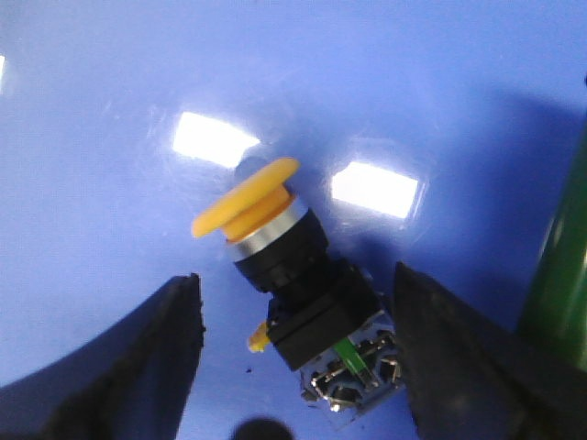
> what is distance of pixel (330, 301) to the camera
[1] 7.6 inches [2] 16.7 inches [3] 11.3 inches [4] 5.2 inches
4
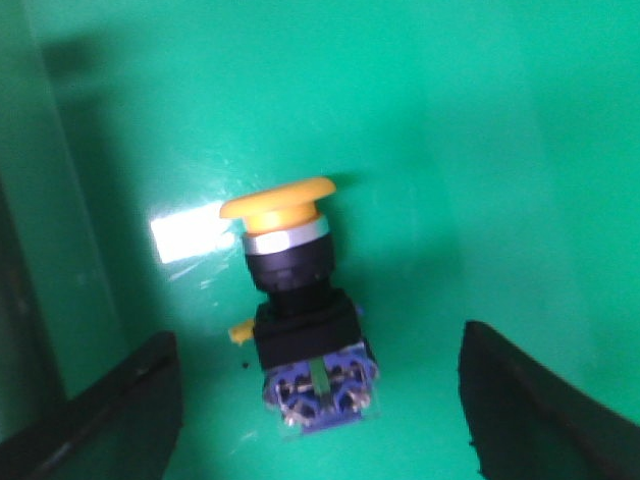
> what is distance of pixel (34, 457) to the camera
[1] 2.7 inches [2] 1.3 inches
1
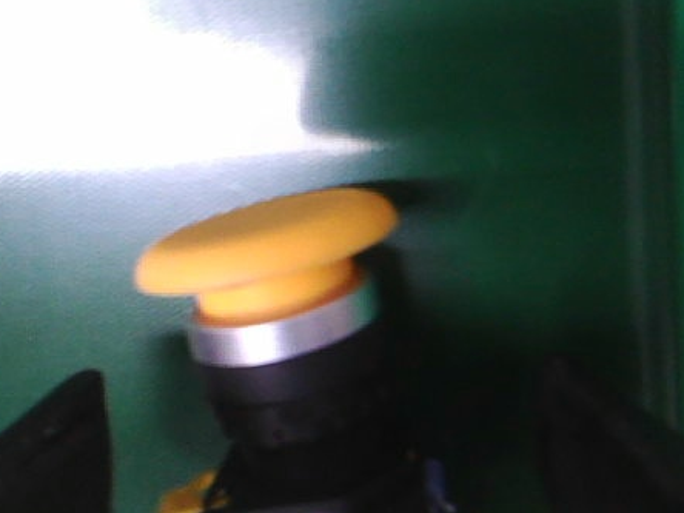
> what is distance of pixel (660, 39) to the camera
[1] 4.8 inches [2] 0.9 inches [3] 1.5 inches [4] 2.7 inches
1
